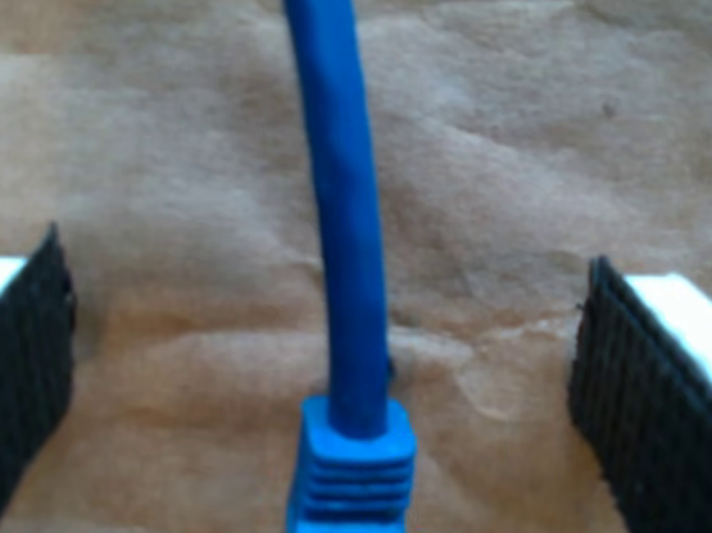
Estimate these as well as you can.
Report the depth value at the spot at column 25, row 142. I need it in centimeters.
Approximately 9.4cm.

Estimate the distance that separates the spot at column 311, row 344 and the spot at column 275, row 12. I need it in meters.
Approximately 0.041m.

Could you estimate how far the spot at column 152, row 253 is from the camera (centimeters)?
Approximately 9.6cm.

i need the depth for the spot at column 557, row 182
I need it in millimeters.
Approximately 94mm.

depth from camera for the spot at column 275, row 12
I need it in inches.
Approximately 3.6in.

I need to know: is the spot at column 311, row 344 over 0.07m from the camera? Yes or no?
Yes.

